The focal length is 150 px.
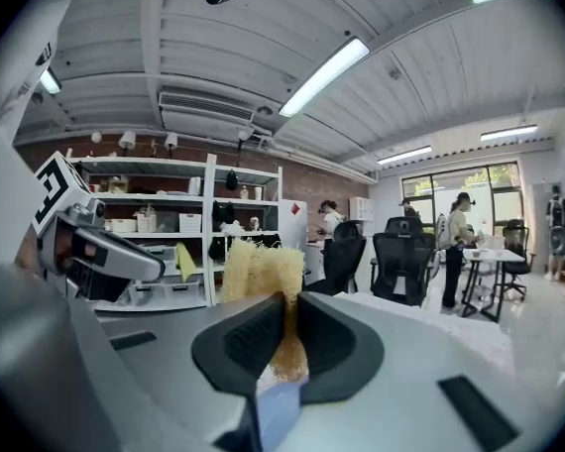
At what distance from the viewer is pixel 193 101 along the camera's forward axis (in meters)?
1.346

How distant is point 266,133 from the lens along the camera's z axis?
215.5 centimetres

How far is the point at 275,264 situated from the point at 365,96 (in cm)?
244.6

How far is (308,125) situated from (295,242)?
6.442 feet

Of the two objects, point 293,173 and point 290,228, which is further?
point 293,173

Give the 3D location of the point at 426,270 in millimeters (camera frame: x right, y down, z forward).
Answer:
(1203, 392, 910)

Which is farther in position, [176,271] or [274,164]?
[274,164]

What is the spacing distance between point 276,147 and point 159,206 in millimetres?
1966

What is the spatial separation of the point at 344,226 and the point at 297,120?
191.7 cm

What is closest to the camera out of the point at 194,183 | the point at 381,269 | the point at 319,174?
the point at 381,269

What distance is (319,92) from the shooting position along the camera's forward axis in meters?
1.167

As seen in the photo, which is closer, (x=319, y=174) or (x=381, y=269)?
(x=381, y=269)

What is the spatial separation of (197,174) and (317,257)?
2.290 m

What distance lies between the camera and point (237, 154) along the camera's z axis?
2.306 meters

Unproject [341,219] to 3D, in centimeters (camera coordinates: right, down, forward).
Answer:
(86.5, -9.1, 208.0)

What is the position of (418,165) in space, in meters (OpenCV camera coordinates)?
(3.601, -1.601, 2.850)

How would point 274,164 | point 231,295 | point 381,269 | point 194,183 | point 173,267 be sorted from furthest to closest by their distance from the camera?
1. point 274,164
2. point 194,183
3. point 173,267
4. point 381,269
5. point 231,295

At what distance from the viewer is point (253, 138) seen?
2.127m

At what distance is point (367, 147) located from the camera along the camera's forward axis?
2.594m

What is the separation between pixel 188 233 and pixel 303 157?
2.314 metres

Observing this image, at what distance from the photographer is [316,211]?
10.672ft

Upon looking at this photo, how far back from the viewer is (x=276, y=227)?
215.5 centimetres

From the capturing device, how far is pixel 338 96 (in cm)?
149.9
